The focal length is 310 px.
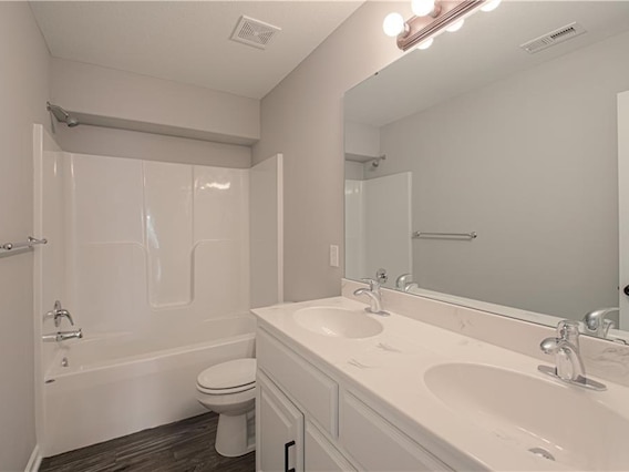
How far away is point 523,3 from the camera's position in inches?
39.1

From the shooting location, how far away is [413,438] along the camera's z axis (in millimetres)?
631

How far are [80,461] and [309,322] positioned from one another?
1573 mm

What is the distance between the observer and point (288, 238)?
2339mm

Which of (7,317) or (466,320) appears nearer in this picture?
(466,320)

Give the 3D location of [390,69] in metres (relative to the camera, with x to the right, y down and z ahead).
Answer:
(0.36, -0.78, 1.44)

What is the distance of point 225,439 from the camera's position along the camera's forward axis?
182cm

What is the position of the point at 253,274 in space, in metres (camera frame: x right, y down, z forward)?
(-0.57, 0.36, 2.94)

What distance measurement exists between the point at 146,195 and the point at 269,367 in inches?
78.0

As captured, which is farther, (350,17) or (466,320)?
(350,17)

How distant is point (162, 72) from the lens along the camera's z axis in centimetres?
232

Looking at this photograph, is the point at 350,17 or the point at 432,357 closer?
the point at 432,357

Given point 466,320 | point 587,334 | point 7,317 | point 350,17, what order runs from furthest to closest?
point 350,17
point 7,317
point 466,320
point 587,334

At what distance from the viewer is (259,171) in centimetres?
276

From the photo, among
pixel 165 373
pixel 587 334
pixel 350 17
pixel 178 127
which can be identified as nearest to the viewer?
pixel 587 334

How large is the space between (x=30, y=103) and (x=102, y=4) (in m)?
0.64

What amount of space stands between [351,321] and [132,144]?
2.32 metres

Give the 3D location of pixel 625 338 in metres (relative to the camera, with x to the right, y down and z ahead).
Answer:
(0.78, 0.26, 0.74)

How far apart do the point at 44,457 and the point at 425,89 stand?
2.79 m

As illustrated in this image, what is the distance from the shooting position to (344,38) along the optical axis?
5.69 ft

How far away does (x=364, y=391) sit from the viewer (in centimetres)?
75

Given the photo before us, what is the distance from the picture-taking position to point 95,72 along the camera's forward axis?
2.22 m

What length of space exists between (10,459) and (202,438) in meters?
0.89
